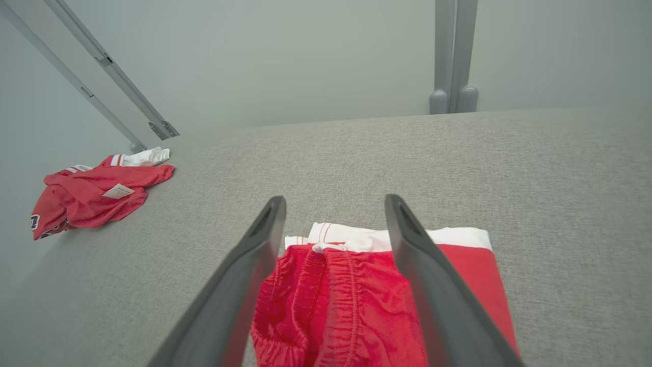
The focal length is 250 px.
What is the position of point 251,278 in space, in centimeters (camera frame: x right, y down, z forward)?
(-2.2, 2.8, 7.3)

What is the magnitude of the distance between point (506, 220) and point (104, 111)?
3.543 ft

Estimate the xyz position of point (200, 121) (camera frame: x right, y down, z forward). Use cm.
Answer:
(-45.9, -22.5, 91.4)

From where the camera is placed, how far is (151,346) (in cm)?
23.0

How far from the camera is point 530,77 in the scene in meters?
0.52

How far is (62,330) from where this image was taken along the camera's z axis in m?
0.28

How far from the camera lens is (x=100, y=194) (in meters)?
0.36

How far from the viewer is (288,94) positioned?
71.8 centimetres

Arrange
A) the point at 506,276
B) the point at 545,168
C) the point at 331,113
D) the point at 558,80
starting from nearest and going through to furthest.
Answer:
1. the point at 506,276
2. the point at 545,168
3. the point at 558,80
4. the point at 331,113

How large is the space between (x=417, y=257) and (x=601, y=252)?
8.03 inches

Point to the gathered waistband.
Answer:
(330, 285)

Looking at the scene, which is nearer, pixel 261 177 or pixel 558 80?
pixel 261 177

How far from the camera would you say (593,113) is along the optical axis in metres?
0.28

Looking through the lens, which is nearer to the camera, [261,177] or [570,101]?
[261,177]

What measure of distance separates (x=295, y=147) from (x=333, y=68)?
344 mm

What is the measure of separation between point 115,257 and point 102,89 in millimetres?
772

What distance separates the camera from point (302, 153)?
35.7 centimetres

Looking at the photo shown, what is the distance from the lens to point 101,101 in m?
0.79
